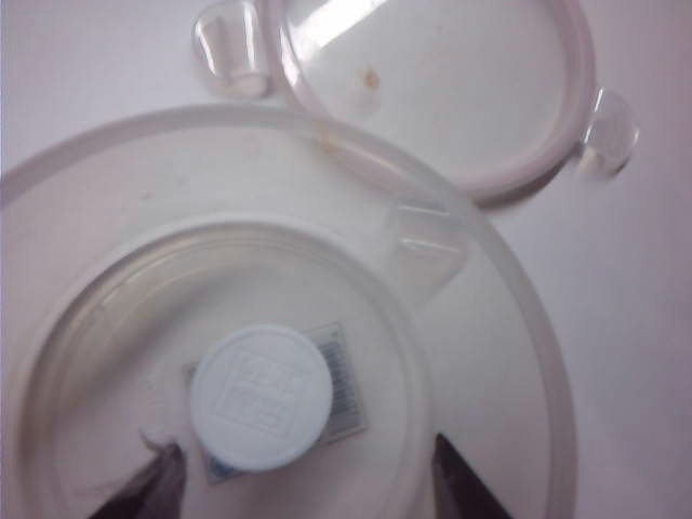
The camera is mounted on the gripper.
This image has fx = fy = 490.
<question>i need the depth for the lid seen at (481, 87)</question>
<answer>approx. 0.225 meters</answer>
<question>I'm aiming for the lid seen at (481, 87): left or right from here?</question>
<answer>right</answer>
